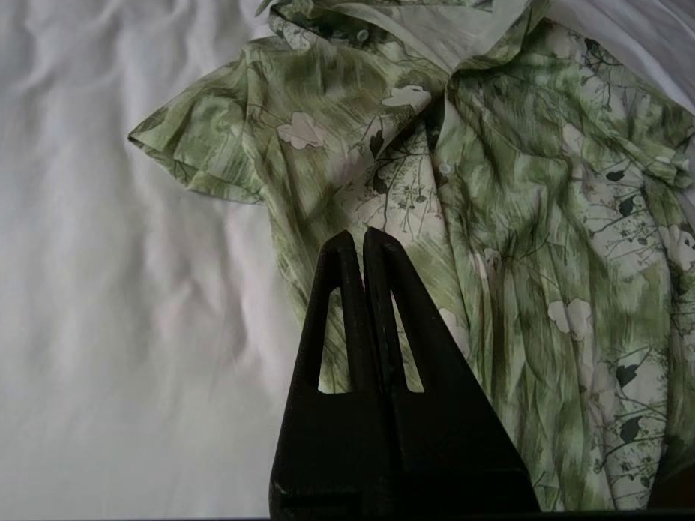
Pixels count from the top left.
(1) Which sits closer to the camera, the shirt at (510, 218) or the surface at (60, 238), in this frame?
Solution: the surface at (60, 238)
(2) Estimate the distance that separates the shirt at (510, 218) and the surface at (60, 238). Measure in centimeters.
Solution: about 36.5 centimeters
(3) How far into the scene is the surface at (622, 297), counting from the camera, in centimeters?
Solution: about 45.9 centimeters
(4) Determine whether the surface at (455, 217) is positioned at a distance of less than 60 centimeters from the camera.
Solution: yes
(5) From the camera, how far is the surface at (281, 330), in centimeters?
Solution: about 34.8 centimeters
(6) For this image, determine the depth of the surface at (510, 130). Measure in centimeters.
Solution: about 51.0 centimeters
